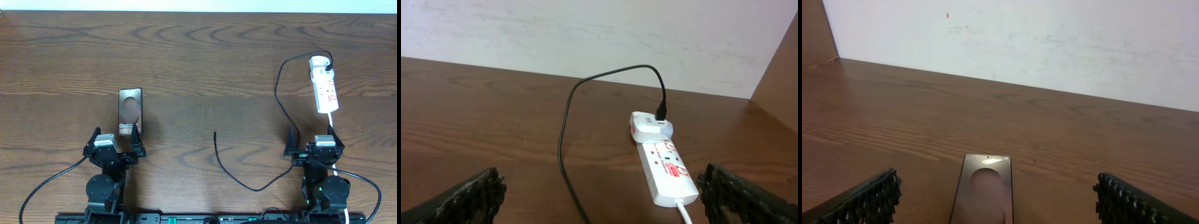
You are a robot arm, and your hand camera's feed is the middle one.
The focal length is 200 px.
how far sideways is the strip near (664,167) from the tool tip 4 inches right
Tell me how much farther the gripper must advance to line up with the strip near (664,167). Approx. 7 inches
